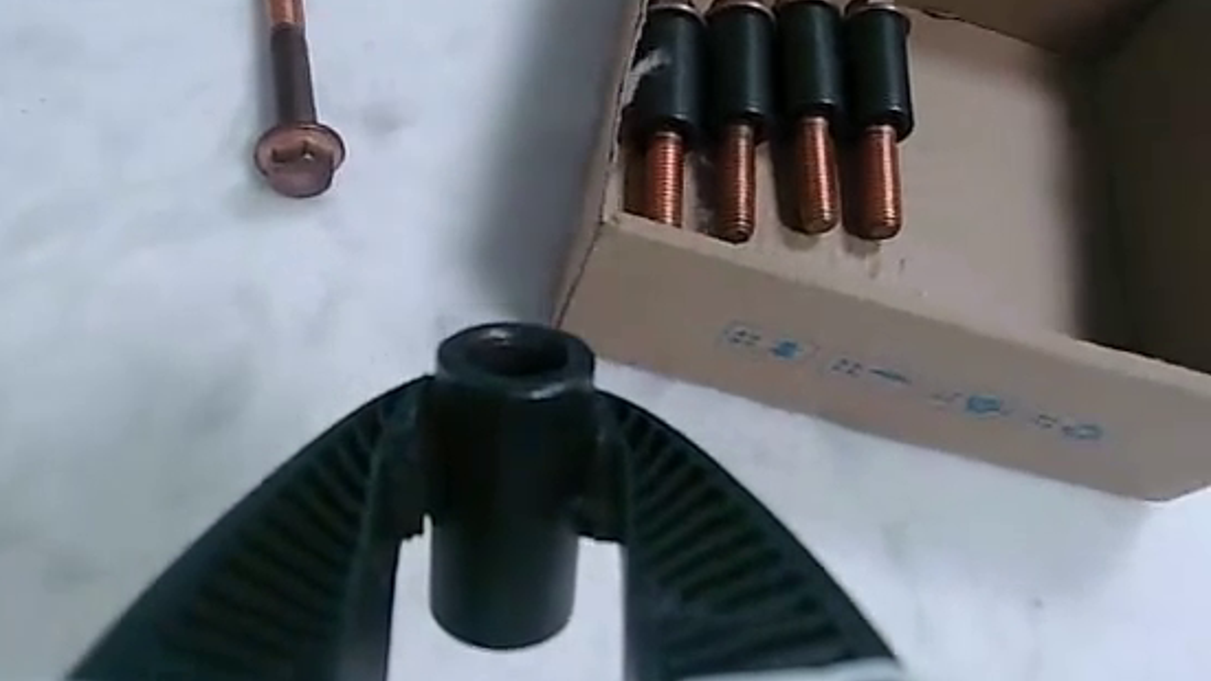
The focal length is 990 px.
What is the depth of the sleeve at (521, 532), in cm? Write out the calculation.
Physical size ≈ 4.3 cm
Edges: (514, 323), (525, 646)
Size in the image = √((525 - 514)² + (646 - 323)²) = 323 px
Distance = focal length · physical size / size in the image = 990 · 4.3 / 323 = 13.2 cm
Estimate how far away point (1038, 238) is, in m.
0.265
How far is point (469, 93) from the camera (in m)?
0.261
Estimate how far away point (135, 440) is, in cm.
19.9
